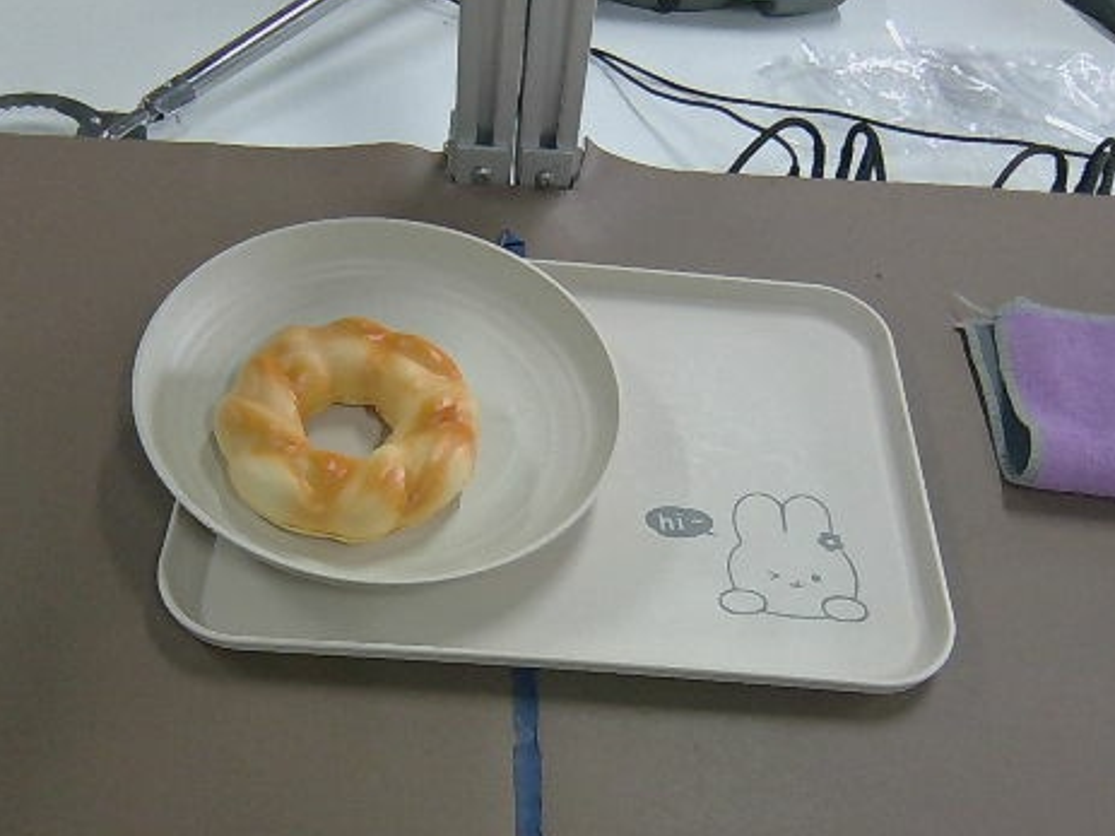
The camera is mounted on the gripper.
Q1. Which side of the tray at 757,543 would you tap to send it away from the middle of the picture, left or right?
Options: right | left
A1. left

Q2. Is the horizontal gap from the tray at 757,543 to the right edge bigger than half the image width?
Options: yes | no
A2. no

